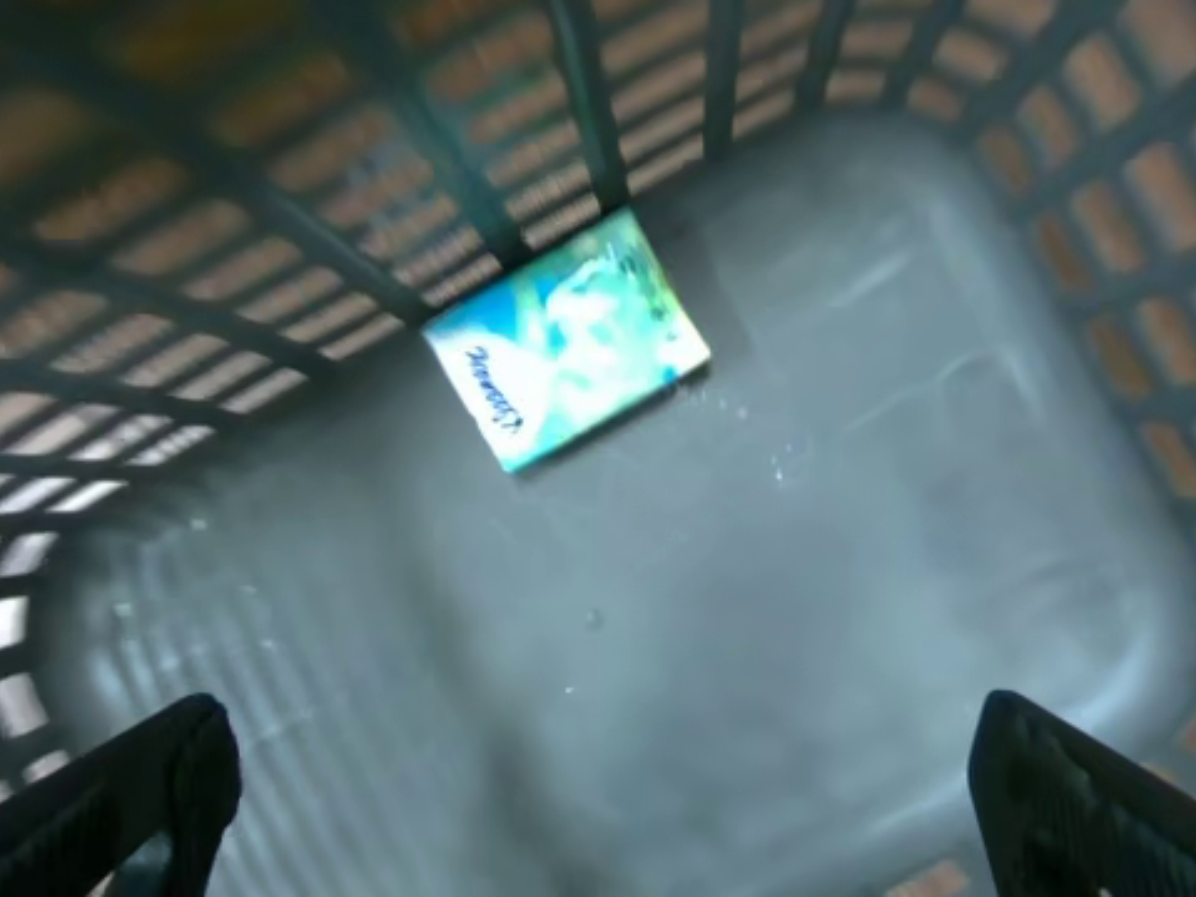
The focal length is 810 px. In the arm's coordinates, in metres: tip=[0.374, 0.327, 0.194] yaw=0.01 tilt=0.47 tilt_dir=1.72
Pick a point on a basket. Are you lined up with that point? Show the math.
Basket: at (158, 198)
Going straight down, the gripper lands at: (638, 557)
Error right in the image ≈ -0.084 m
Error up in the image ≈ 0.080 m
Image right, in the arm's axes = (cos(yaw), sin(yaw)) = (cos(0.01), sin(0.01)) = (1.000, 0.010)
Image up, in the arm's axes = (-sin(yaw), cos(yaw)) = (-0.010, 1.000)
Move = error right × image right + error up × image up = -0.084 × (1.000, 0.010) + 0.080 × (-0.010, 1.000) = (-0.085, 0.079) m
Goal = tip + move = (0.374, 0.327) + (-0.085, 0.079) = (0.289, 0.406) m
Distance to move = √((-0.085)² + 0.079²) = 0.116 m
Lined up (within 0.02 m)? 0.116 ≥ 0.02, so no
